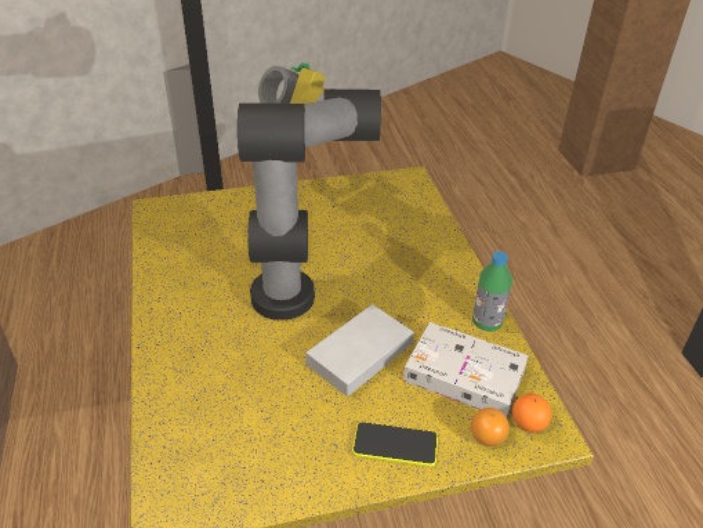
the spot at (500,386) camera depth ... 1.30 meters
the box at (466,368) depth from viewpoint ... 1.34 meters
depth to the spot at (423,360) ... 1.35 meters
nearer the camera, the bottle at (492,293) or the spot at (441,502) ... The bottle at (492,293)
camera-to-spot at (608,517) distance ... 2.13 meters
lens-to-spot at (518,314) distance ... 2.79 meters
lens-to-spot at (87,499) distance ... 2.15 meters
